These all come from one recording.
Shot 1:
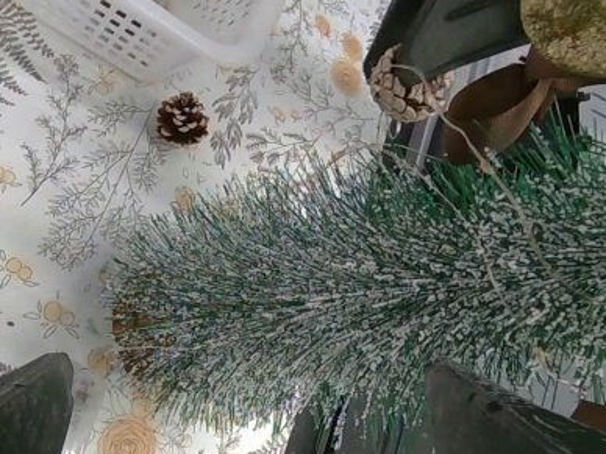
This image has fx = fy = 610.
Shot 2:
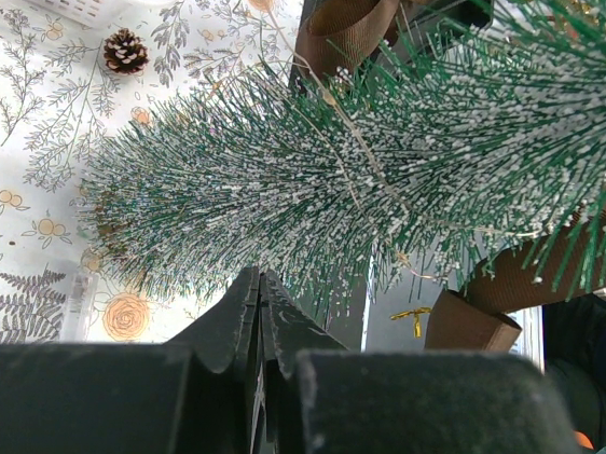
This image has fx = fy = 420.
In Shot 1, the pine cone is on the left.
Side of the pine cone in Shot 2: left.
